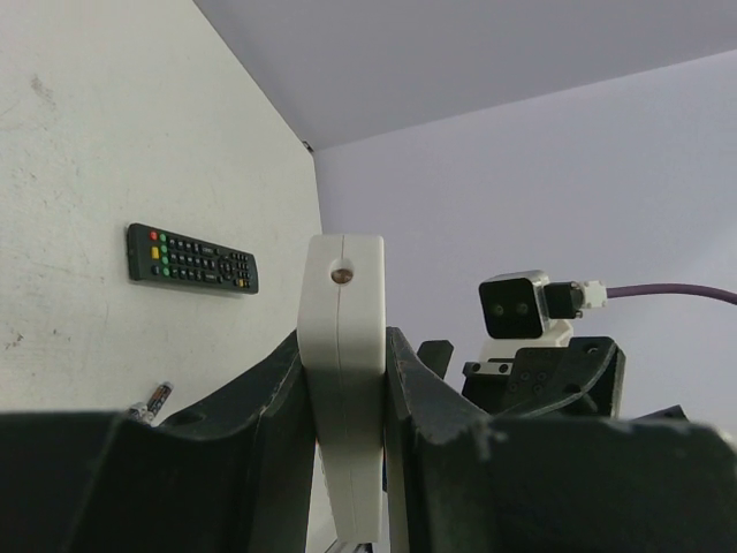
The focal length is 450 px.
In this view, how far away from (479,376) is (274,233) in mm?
448

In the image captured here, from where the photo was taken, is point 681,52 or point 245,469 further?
point 681,52

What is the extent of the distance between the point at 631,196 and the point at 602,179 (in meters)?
0.059

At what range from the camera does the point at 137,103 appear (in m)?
0.406

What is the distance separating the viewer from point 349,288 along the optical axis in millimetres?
107

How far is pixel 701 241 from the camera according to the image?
2.564 feet

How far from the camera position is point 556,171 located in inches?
33.83

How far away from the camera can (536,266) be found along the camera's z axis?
0.837m

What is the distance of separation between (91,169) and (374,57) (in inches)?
21.28

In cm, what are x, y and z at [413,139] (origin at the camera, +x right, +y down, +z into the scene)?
(9.9, -29.5, 94.2)

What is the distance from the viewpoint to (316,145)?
97.0cm

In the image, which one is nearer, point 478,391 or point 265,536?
point 265,536

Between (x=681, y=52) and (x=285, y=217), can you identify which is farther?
(x=681, y=52)

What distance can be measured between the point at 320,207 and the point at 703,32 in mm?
763

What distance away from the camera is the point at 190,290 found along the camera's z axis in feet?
1.425

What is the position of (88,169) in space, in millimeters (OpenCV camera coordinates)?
(-208, -83, 335)

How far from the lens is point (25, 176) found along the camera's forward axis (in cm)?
28.3

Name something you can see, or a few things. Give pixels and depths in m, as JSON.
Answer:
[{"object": "long black many-buttoned remote", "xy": [192, 258], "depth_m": 0.416}]
